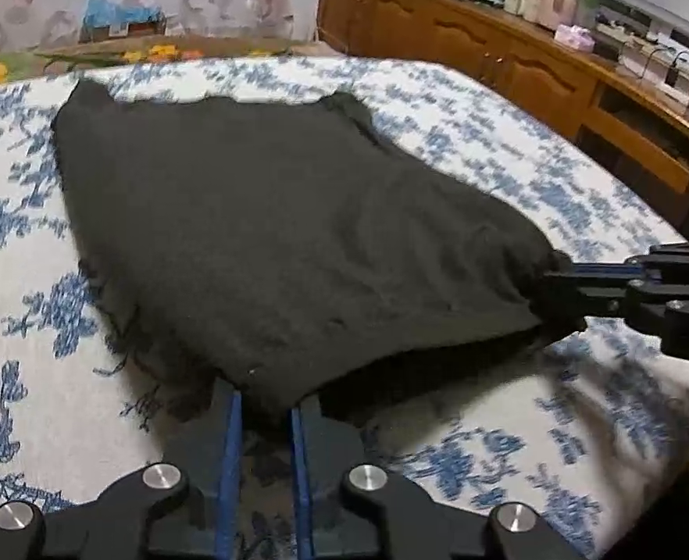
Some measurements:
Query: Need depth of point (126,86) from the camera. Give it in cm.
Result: 33.5 centimetres
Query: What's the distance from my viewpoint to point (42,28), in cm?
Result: 142.0 centimetres
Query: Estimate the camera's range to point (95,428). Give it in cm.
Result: 13.8 centimetres
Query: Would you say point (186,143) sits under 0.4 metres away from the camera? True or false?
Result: true
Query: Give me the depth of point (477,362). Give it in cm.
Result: 19.7 centimetres
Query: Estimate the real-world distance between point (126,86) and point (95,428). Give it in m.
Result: 0.299 metres
